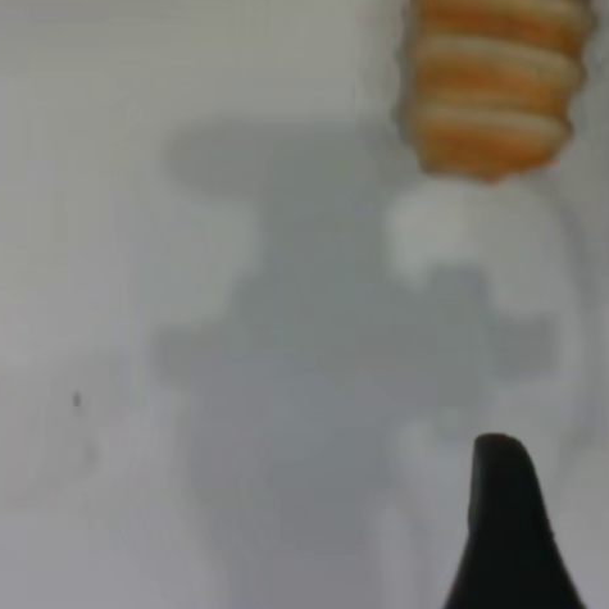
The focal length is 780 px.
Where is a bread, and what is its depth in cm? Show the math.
Position in the image: (499, 72)
Edge pixels: (412, 88), (578, 88)
Apparent size = 578 - 412 = 166 px
Physical size: about 5.8 cm
Depth = focal length * physical size / apparent size = 780 * 5.8 / 166 = 27.3 cm
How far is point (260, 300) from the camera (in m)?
0.31
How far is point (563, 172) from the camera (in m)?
0.31
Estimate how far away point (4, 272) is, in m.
0.31
